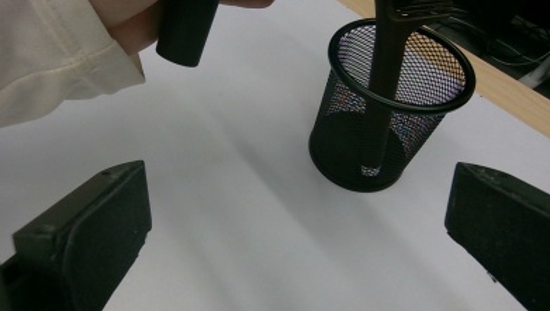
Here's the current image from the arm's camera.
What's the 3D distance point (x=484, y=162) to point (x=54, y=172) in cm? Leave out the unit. 35.8
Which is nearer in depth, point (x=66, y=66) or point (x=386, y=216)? point (x=66, y=66)
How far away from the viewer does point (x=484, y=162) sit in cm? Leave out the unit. 27.2
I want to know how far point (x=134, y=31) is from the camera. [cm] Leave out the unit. 16.5
